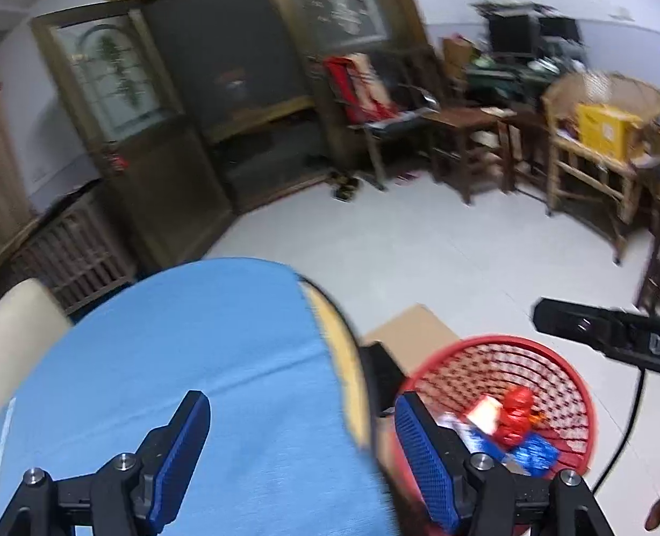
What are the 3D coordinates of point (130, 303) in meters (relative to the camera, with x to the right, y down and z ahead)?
(-0.476, 0.073, 0.686)

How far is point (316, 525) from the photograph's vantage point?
8.97 inches

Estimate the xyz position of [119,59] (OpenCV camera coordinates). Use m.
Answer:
(-1.283, -1.421, 1.492)

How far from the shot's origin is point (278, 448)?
1.006 ft

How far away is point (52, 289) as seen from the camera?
1752mm

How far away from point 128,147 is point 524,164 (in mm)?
2455

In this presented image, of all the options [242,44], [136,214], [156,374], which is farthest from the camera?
[242,44]

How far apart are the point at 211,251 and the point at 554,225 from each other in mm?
2196

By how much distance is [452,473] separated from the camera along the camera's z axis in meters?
0.066

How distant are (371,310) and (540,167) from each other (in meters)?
1.542

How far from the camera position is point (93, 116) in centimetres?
136.3

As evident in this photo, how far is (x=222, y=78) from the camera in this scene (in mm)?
2186

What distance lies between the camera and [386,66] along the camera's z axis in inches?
89.40

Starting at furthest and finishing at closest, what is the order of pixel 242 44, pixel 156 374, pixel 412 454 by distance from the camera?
pixel 242 44 > pixel 156 374 > pixel 412 454

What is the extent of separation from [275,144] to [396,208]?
1320 mm

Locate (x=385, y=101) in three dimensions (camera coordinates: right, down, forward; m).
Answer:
(0.442, -1.280, 2.280)

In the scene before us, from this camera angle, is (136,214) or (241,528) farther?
(136,214)

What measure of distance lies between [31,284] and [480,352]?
4.009 feet

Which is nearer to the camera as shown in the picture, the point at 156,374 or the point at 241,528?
the point at 241,528

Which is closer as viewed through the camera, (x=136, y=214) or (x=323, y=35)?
(x=136, y=214)

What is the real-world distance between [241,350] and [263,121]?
2438mm

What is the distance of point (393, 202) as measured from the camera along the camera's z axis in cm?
206.9

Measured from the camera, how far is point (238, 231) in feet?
7.876
